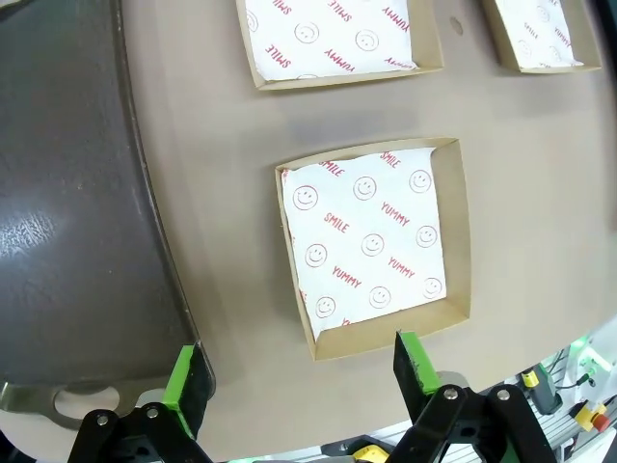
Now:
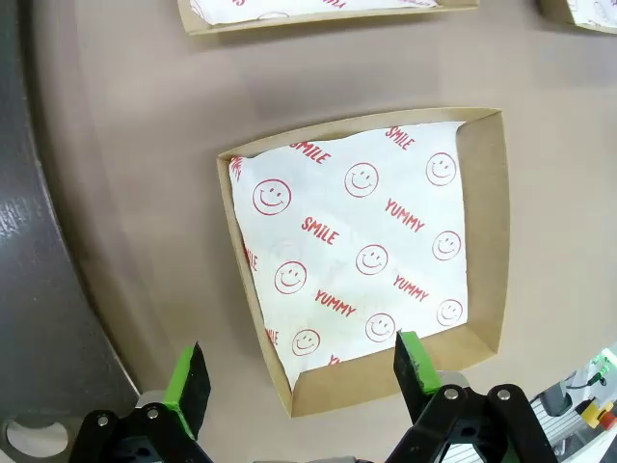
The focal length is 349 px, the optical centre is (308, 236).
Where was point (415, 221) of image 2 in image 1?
[402, 218]
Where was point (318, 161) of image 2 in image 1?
[336, 174]
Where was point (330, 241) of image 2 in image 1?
[343, 230]
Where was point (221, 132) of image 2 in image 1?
[271, 154]
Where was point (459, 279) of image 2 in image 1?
[437, 262]
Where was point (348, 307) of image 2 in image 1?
[356, 280]
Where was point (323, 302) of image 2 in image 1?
[338, 275]
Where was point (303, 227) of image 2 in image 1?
[325, 219]
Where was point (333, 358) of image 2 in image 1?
[345, 320]
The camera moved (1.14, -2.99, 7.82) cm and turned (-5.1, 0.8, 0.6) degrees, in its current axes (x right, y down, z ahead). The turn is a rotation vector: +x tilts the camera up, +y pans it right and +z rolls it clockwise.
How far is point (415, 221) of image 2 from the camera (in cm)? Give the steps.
In image 1: (402, 218)
Lens distortion: small
Without the rotation = (402, 218) rotated by (5.1, -0.8, -0.6) degrees = (397, 186)
Shift in y = 186 - 221 = -35 px
Pixels from centre = 186 - 236 = -50 px
Depth = (focal length · move down - pixels from centre · move ahead) / shift = (349 · (-2.99) - (-50) · 7.82) / (-35) = (-1043.51 - (-391)) / (-35) = -652.51 / (-35) = 18.6 cm
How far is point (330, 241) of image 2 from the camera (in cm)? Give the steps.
In image 1: (343, 230)
Lens distortion: small
Without the rotation = (343, 230) rotated by (5.1, -0.8, -0.6) degrees = (338, 198)
Shift in y = 198 - 241 = -43 px
Pixels from centre = 198 - 236 = -38 px
Depth = (focal length · move down - pixels from centre · move ahead) / shift = (349 · (-2.99) - (-38) · 7.82) / (-43) = (-1043.51 - (-297.16)) / (-43) = -746.35 / (-43) = 17.4 cm
